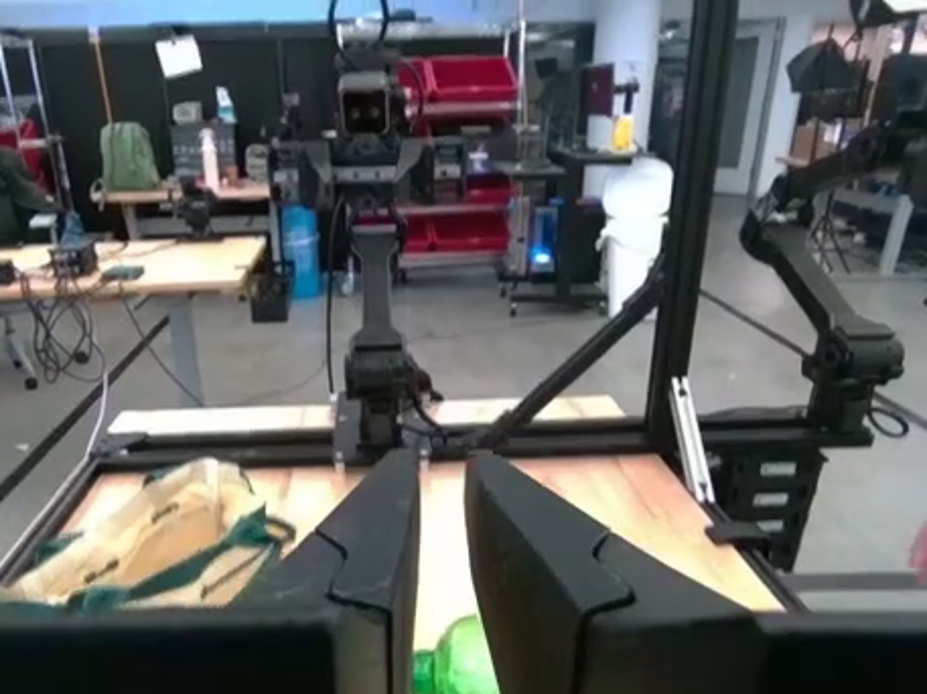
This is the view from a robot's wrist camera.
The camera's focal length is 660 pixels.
- Relative to the gripper, where exactly is the bottle near (453, 678): left/right, above/below, ahead/behind?
- 3.7 cm right, 30.4 cm down and 26.1 cm forward
